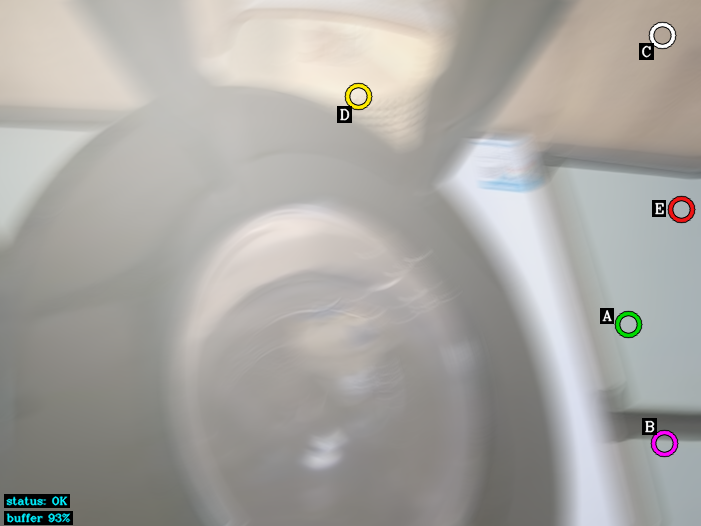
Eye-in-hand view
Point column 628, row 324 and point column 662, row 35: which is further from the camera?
point column 662, row 35
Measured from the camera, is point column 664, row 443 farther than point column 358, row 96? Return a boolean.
false
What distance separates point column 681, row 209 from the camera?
65.5cm
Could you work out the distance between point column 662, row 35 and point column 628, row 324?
43.6cm
